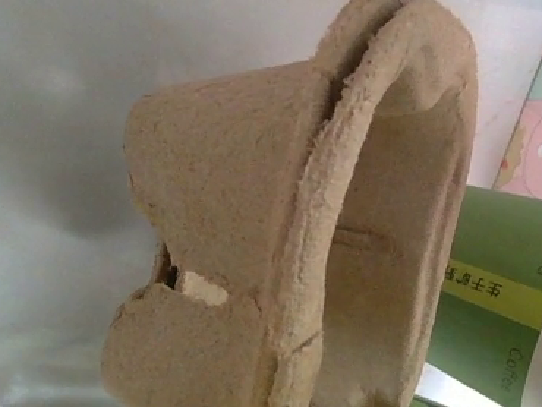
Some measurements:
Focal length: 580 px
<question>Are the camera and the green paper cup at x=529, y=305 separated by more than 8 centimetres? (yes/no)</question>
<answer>Yes</answer>
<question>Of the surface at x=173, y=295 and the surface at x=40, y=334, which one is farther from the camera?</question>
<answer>The surface at x=40, y=334</answer>
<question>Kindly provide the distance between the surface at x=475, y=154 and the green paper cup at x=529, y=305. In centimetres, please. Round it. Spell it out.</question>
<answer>Nineteen centimetres</answer>
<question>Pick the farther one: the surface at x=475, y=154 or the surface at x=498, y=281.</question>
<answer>The surface at x=475, y=154</answer>
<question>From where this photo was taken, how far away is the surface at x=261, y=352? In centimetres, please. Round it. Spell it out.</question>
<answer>Eight centimetres</answer>
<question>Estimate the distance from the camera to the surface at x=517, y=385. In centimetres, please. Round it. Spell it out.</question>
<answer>Seventeen centimetres</answer>
